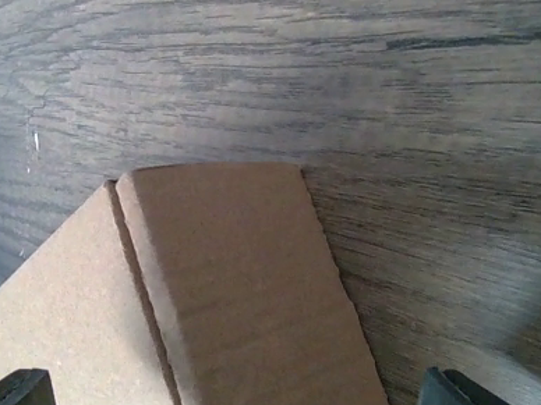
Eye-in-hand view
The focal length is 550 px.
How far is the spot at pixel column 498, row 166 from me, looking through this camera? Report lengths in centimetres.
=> 10.6 cm or so.
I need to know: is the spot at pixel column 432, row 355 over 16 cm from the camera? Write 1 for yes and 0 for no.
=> 0
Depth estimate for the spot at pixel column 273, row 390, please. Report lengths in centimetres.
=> Depth: 10.5 cm.
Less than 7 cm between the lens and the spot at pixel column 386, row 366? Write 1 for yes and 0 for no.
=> 0
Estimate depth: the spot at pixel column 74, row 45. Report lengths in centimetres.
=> I'd estimate 21.5 cm.
